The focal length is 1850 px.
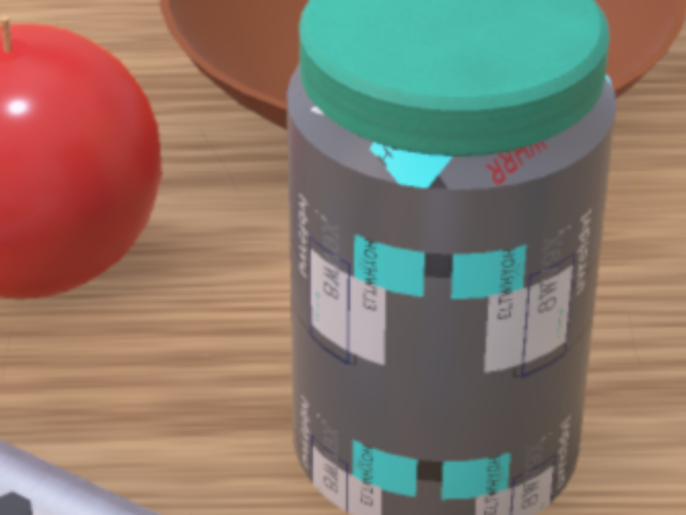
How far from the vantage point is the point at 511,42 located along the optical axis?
0.402 m

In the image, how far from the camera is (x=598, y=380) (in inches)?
20.18

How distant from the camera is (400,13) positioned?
41.2cm

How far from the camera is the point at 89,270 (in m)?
0.516

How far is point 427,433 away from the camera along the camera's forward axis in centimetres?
43.7

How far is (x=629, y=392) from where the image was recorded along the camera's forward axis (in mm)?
509

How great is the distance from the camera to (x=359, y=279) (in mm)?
416

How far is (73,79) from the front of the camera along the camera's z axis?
1.643ft

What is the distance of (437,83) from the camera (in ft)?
1.276
